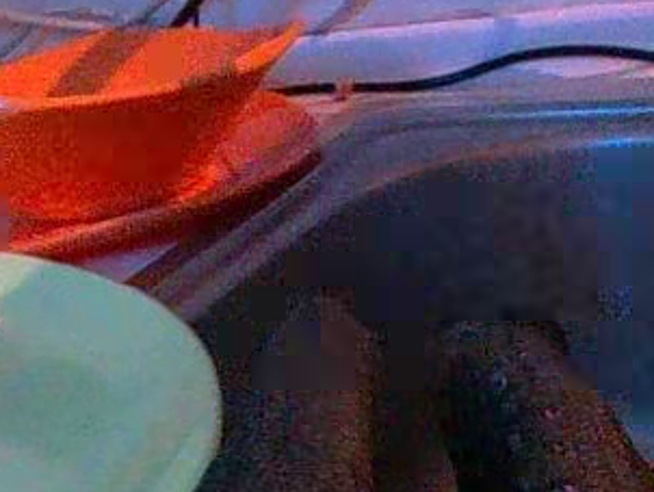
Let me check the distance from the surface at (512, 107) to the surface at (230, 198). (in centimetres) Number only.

16.4

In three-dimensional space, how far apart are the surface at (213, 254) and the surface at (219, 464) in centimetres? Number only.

25.1

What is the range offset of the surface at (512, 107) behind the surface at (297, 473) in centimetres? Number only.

36.5

